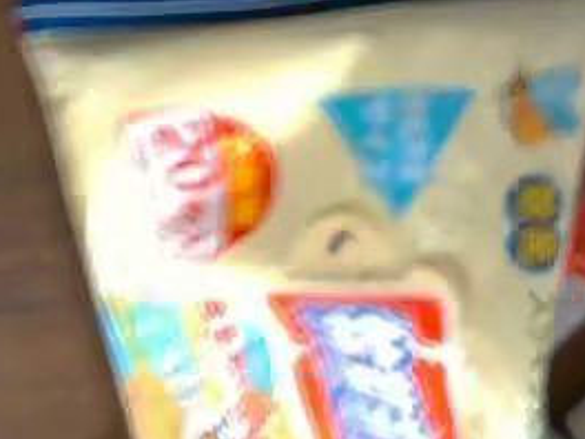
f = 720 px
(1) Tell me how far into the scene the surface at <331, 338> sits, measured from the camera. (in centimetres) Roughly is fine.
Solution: 18 cm
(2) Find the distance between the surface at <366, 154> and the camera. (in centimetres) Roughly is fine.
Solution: 17 cm
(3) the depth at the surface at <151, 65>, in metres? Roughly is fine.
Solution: 0.16 m
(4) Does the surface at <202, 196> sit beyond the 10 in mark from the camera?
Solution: no
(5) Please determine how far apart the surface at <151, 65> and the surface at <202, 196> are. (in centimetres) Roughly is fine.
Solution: 3 cm
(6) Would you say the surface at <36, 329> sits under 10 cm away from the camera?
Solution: no
